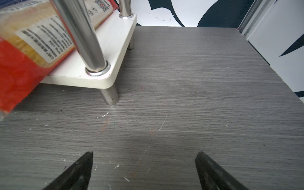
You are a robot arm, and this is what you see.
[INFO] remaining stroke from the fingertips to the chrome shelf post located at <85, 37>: 5.0 cm
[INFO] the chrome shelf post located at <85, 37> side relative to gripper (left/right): left
